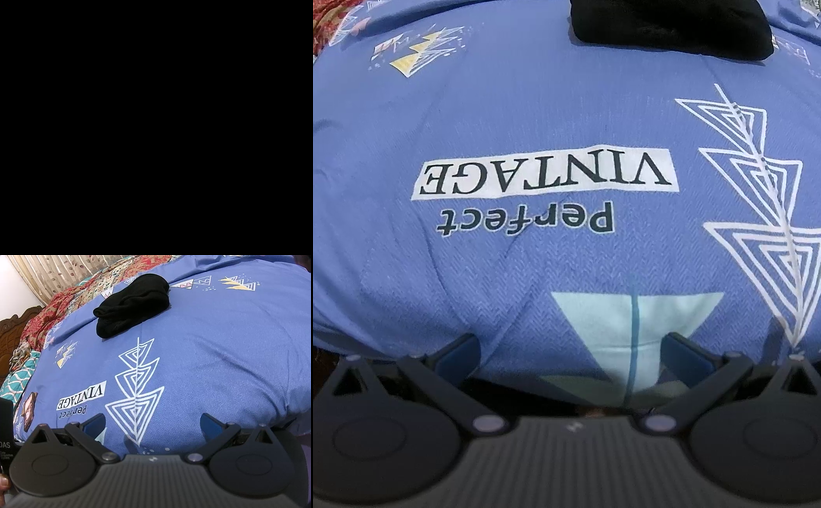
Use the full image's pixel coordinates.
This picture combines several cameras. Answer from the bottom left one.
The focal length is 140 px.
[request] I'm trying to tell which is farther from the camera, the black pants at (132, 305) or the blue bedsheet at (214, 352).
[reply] the black pants
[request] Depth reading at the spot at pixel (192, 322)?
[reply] around 19.5 cm
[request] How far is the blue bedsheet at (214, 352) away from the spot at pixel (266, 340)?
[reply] around 6.7 cm
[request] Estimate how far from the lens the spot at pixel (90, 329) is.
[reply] around 41.2 cm
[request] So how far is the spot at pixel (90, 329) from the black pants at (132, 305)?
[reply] around 21.6 cm
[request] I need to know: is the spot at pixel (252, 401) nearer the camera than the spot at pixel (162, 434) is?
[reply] yes
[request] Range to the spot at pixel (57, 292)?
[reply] around 104.8 cm
